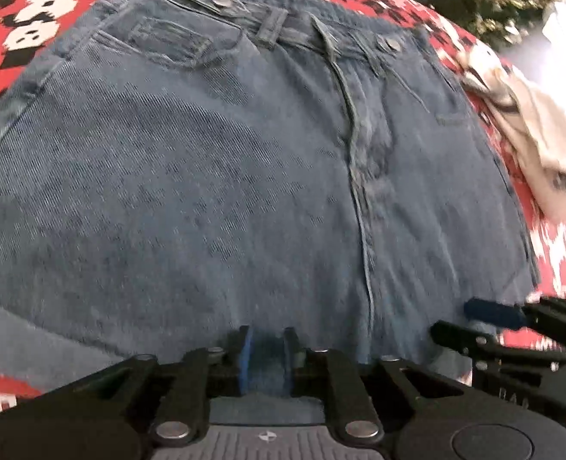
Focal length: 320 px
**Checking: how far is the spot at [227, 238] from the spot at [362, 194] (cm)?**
9.5 centimeters

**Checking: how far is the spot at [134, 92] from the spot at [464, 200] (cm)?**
27.1 centimeters

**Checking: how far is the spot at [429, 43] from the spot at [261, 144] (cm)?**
28.8 centimeters

